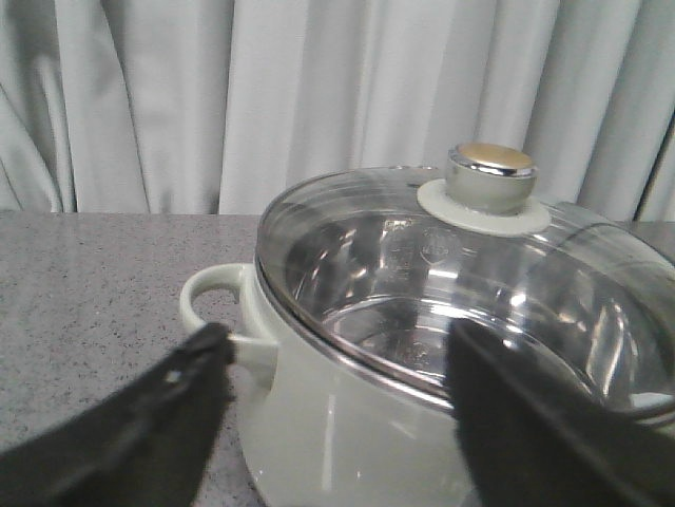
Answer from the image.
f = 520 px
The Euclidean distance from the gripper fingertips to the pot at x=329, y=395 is 104 mm.
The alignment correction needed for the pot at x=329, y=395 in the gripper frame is 2 mm left and 66 mm down.
